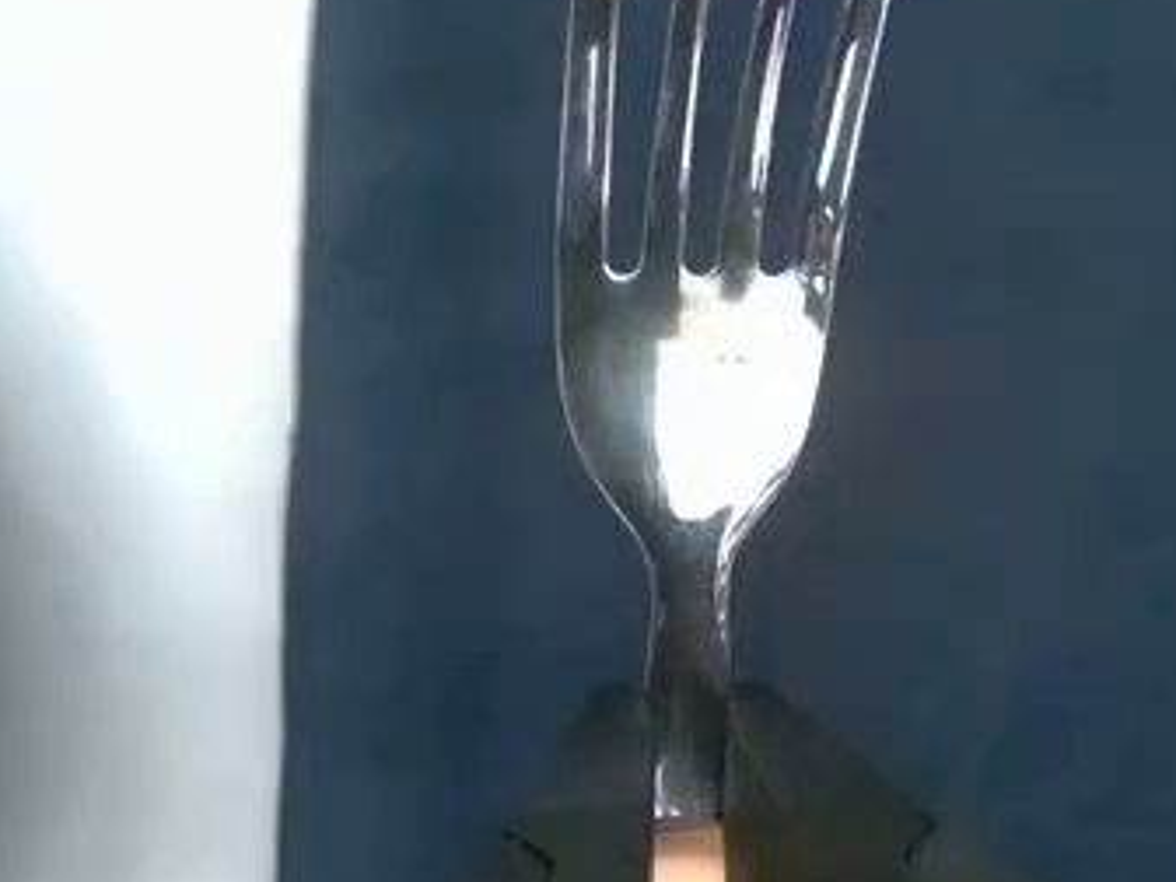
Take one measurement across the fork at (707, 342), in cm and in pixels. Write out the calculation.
True size ≈ 2.5 cm
Edges: (559, 313), (820, 365)
Apparent size = sqrt((820 - 559)^2 + (365 - 313)^2) = 266 px
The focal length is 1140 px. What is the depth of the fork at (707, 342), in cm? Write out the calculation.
Depth = focal length * true size / apparent size = 1140 * 2.5 / 266 = 10.7 cm
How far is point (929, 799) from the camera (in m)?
0.127
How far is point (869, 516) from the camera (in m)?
0.122
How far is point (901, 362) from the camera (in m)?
0.118
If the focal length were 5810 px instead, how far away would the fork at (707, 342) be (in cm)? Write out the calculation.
Depth = focal length * true size / apparent size = 5810 * 2.5 / 266 = 54.6 cm
